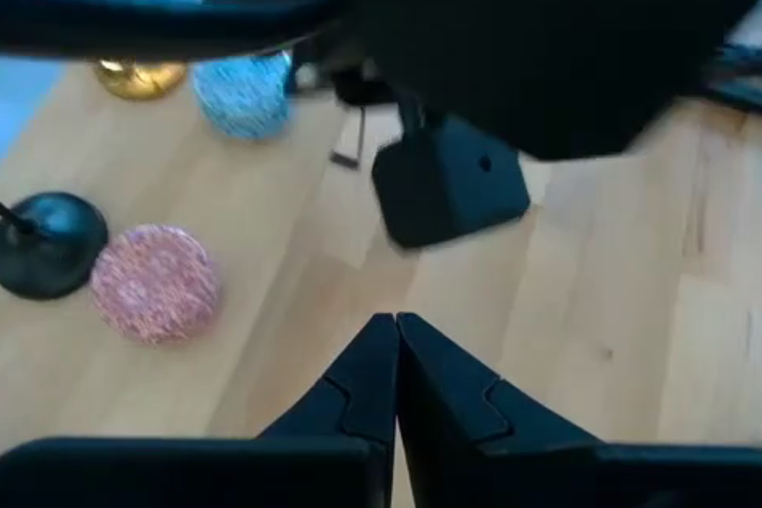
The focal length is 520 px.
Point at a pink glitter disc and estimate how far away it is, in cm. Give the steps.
Pixel: (154, 273)
Edges: (128, 232), (181, 340)
Size in pixels = sqrt((181 - 128)**2 + (340 - 232)**2) = 120 px
Physical size ~ 6.5 cm
Distance = focal length * physical size / size in pixels = 520 * 6.5 / 120 = 28.2 cm
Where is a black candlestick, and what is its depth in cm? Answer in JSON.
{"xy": [50, 234], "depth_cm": 29.4}
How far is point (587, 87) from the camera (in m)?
0.08
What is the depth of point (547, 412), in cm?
6.5
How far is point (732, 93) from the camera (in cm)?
53.8
